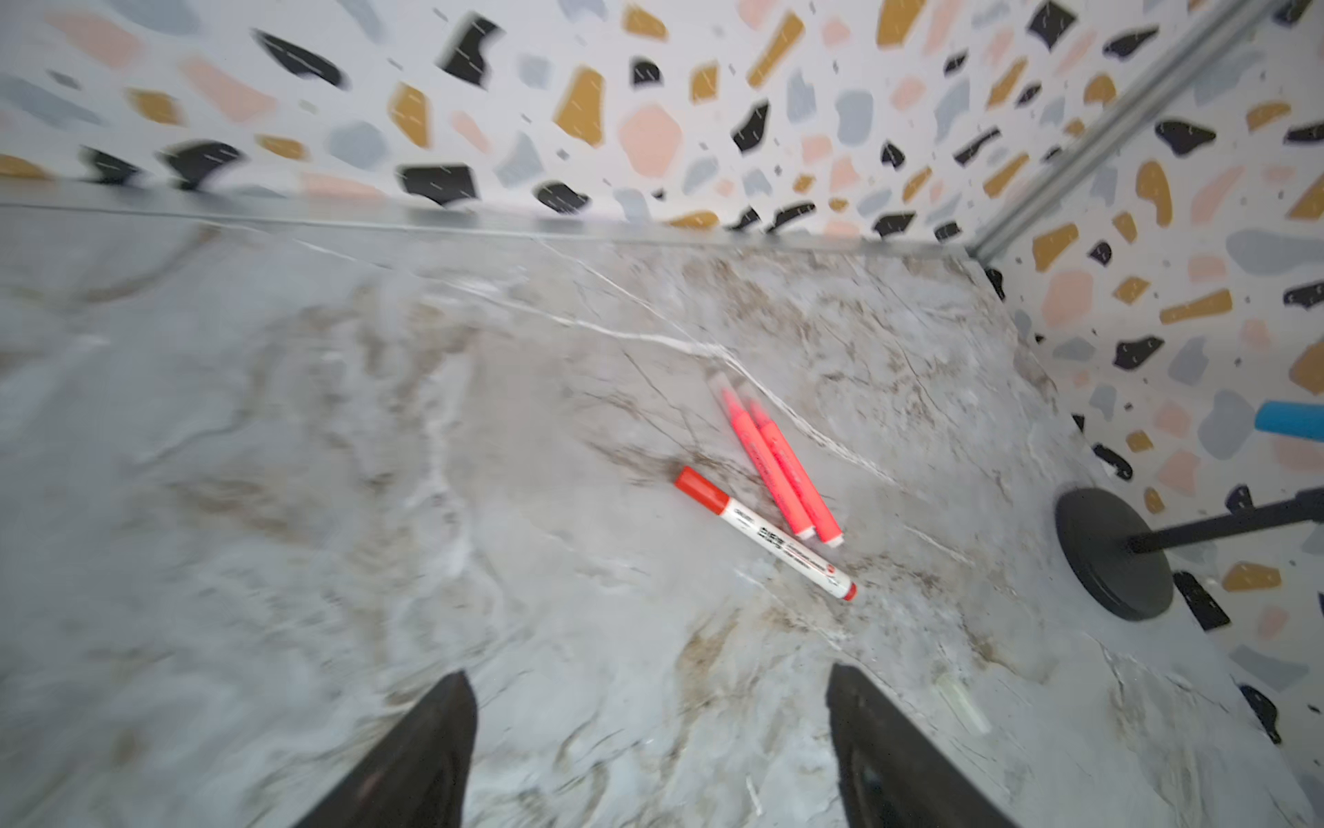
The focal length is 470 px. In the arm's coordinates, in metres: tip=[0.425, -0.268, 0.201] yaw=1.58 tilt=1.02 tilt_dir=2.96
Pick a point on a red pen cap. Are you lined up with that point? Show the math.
Red pen cap: at (691, 481)
Where the gripper would land if lowered vertically: (550, 706)
Offset right in the picture ≈ 0.080 m
Offset up in the picture ≈ 0.126 m
Picture right, in the arm's axes = (cos(yaw), sin(yaw)) = (cos(1.58), sin(1.58)) = (-0.009, 1.000)
Picture up, in the arm's axes = (-sin(yaw), cos(yaw)) = (-1.000, -0.009)
Move = offset right × picture right + offset up × picture up = 0.080 × (-0.009, 1.000) + 0.126 × (-1.000, -0.009) = (-0.127, 0.079) m
Target = tip + move = (0.425, -0.268) + (-0.127, 0.079) = (0.298, -0.189) m
Length of the move = √((-0.127)² + 0.079²) = 0.150 m
Lined up (within 0.02 m)? 0.150 ≥ 0.02, so no
